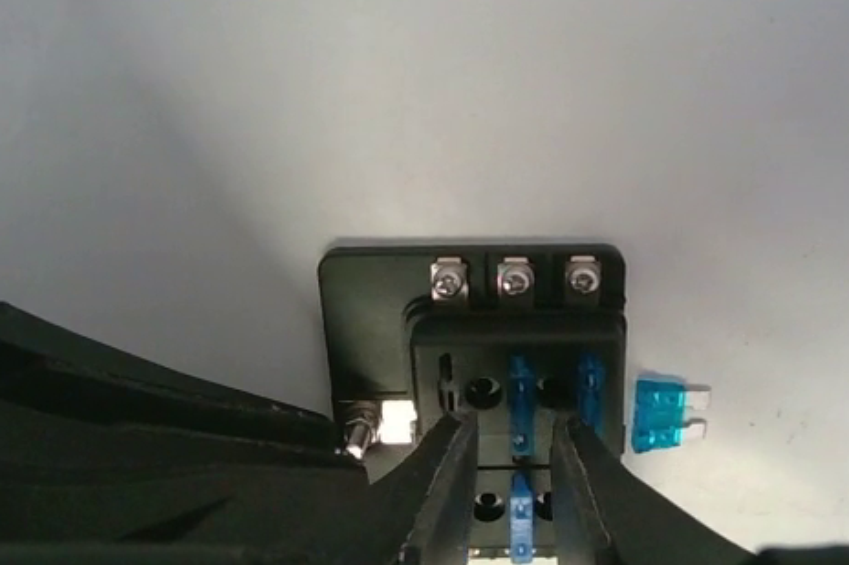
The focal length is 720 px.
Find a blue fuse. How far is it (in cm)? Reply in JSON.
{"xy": [518, 492], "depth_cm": 16.1}
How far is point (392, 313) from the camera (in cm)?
16.1
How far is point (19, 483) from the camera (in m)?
0.101
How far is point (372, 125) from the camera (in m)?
0.151
